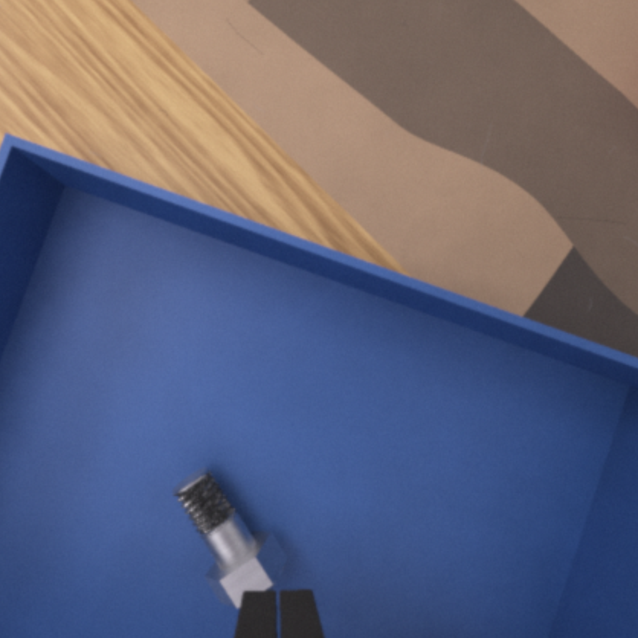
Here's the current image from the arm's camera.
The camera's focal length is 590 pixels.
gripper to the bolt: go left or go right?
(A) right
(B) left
B
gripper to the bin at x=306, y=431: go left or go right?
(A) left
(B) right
B
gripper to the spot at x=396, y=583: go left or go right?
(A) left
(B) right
B
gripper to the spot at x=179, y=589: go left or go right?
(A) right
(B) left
B
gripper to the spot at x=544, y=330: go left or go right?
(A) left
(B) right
B
